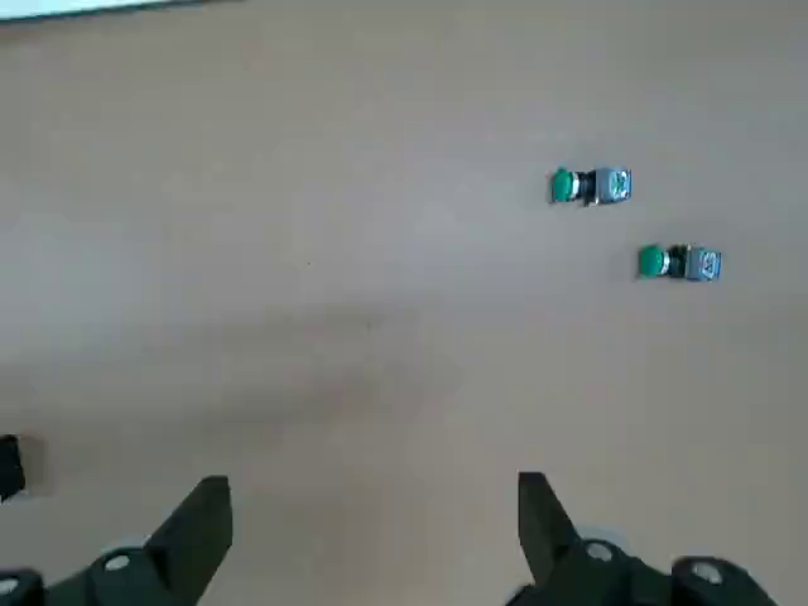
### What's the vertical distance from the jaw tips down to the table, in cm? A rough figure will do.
42 cm

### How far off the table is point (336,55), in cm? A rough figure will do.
0 cm

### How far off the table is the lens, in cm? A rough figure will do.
57 cm

